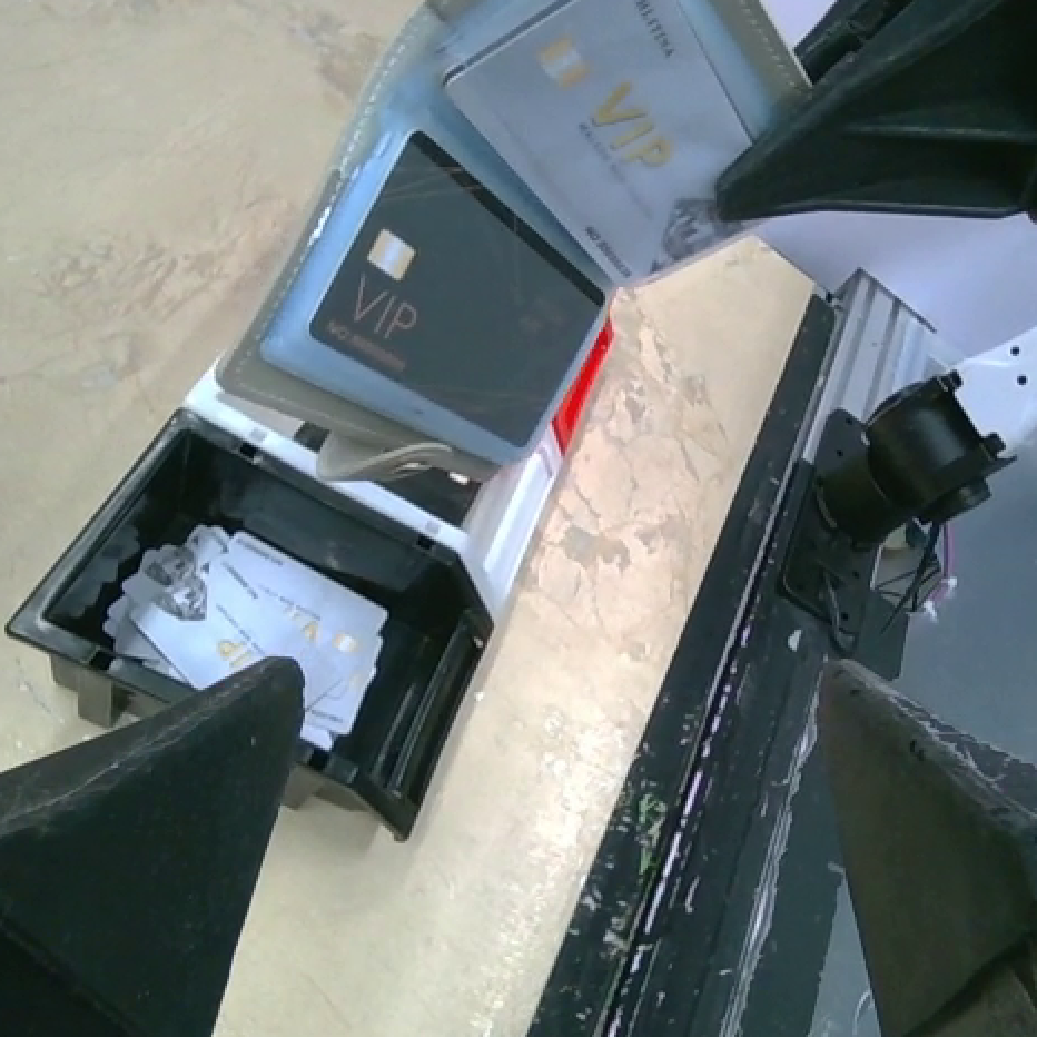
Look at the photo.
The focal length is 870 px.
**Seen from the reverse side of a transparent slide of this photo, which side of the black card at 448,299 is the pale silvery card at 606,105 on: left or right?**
left

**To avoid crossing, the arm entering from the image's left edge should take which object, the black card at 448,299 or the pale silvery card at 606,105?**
the black card

